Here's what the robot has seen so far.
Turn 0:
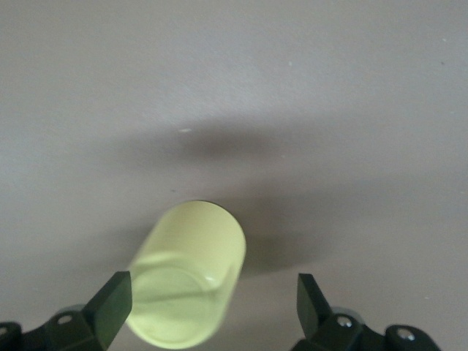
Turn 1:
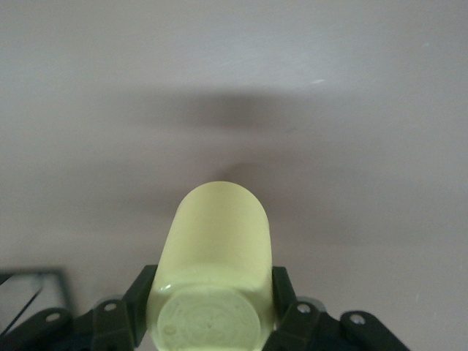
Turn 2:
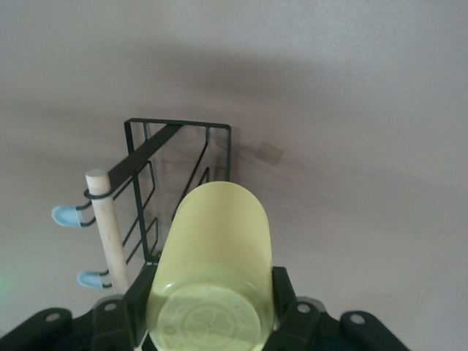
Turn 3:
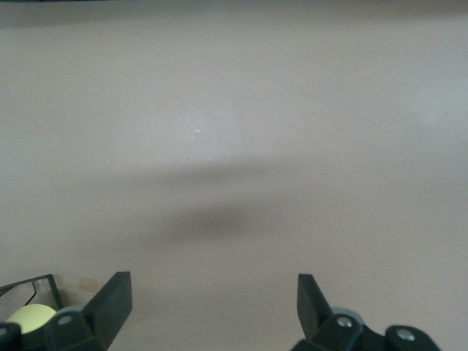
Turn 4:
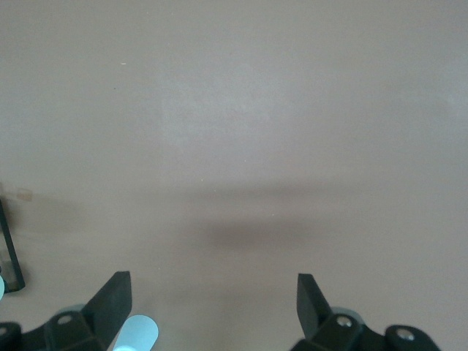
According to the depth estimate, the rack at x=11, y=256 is 57 cm from the camera.
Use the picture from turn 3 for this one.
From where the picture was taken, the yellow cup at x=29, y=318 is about 40 cm away.
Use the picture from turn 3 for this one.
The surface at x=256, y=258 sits 51 cm from the camera.
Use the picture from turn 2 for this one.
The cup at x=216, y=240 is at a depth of 13 cm.
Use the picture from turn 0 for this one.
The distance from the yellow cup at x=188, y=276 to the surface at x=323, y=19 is 20 cm.
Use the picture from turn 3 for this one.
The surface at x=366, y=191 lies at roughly 52 cm from the camera.
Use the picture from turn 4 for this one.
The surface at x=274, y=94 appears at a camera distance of 53 cm.
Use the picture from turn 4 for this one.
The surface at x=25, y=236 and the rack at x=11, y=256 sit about 5 cm from each other.
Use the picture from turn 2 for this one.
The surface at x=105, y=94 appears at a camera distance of 35 cm.
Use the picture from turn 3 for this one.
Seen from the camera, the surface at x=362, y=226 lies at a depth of 52 cm.
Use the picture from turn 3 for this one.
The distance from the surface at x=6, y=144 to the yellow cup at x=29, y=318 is 27 cm.
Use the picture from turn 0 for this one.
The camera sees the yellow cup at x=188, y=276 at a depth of 14 cm.
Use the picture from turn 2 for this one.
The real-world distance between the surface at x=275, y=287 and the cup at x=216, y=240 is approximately 4 cm.
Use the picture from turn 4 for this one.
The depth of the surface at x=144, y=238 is 57 cm.
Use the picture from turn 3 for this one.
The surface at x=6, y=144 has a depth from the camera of 45 cm.
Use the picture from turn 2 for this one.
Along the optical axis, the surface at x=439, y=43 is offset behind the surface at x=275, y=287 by 14 cm.
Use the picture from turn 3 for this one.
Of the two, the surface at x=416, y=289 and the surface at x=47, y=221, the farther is the surface at x=416, y=289.
